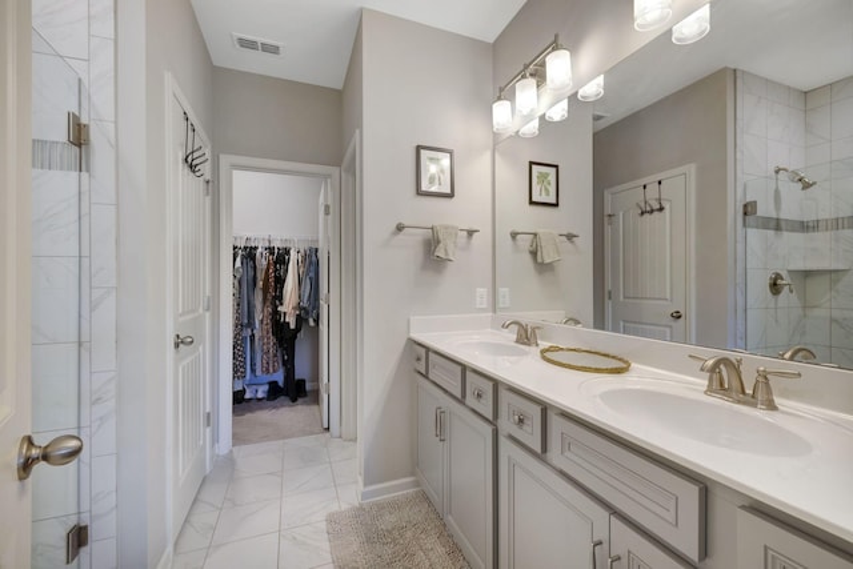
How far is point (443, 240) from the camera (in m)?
1.981
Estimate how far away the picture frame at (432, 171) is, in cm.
205.9
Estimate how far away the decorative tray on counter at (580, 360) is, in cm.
147.2
